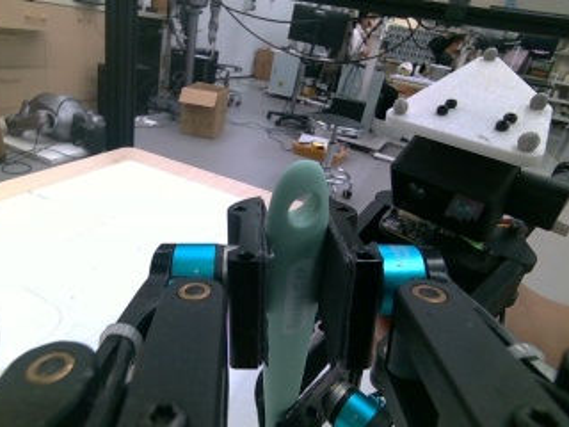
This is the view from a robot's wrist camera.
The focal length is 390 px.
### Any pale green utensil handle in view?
Yes

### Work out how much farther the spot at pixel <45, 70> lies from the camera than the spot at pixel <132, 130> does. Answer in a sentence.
Along the viewing axis, the spot at pixel <45, 70> lies beyond the spot at pixel <132, 130> by 1.17 metres.

